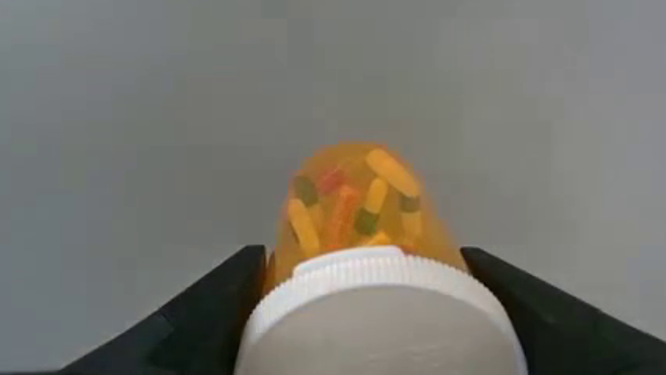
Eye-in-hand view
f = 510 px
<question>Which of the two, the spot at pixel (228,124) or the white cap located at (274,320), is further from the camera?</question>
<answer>That would be the spot at pixel (228,124).</answer>
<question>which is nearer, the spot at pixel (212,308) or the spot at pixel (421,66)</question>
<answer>The spot at pixel (212,308) is in front.</answer>
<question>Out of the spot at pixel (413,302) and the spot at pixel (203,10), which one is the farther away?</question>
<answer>The spot at pixel (203,10) is the more distant one.</answer>
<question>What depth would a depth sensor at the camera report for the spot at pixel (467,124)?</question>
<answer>That's 0.188 m.</answer>
